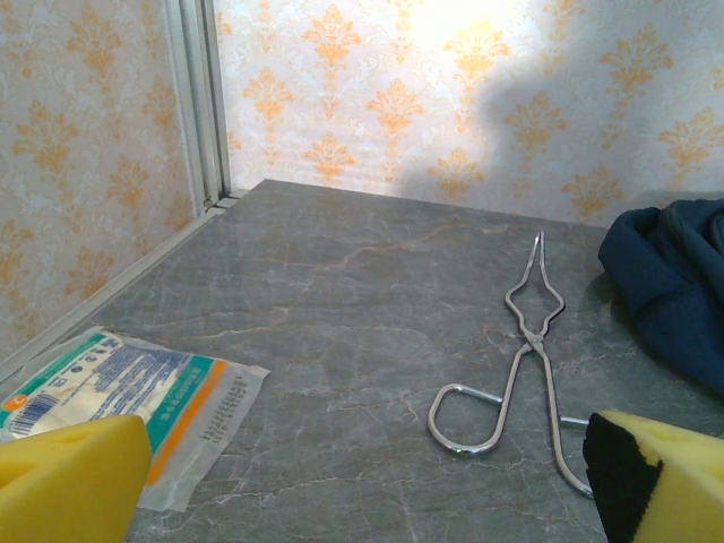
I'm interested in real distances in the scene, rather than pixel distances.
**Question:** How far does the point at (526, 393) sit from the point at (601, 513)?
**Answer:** 0.187 m.

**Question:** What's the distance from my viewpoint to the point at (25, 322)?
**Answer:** 0.345 m.

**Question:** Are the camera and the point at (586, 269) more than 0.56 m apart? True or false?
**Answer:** False.

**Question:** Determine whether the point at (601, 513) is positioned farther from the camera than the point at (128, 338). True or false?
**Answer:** False.

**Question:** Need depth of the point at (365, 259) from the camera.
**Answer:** 0.392 m.

